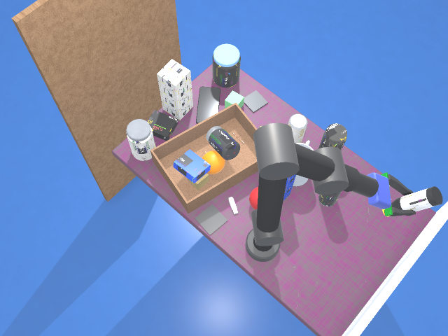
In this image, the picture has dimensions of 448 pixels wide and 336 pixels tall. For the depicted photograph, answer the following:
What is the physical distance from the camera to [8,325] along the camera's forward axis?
2031mm

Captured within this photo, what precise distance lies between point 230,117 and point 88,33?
0.488 m

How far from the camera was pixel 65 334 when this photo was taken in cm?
201.7

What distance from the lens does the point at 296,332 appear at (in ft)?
6.667

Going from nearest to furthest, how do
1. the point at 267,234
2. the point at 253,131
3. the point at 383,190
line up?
the point at 383,190
the point at 267,234
the point at 253,131

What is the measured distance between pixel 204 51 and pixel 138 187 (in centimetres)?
84.1

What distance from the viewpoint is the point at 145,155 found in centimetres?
148.6

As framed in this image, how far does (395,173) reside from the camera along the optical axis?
2352 mm

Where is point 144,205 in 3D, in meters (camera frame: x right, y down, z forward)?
(-0.358, 0.169, 2.267)

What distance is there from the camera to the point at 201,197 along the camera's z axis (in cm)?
140.7

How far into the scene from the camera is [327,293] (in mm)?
1350

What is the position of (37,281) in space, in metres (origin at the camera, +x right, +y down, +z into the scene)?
(-0.783, 0.475, 2.111)

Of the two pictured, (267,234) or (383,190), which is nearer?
(383,190)

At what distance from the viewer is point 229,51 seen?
1.555 metres

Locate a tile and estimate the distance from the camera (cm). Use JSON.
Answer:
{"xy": [211, 219], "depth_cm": 143.6}

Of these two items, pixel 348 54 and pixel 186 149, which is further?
pixel 348 54

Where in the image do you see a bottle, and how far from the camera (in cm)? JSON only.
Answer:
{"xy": [418, 200], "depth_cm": 118.2}

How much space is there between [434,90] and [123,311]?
185.0 cm

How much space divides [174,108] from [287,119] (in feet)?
1.170
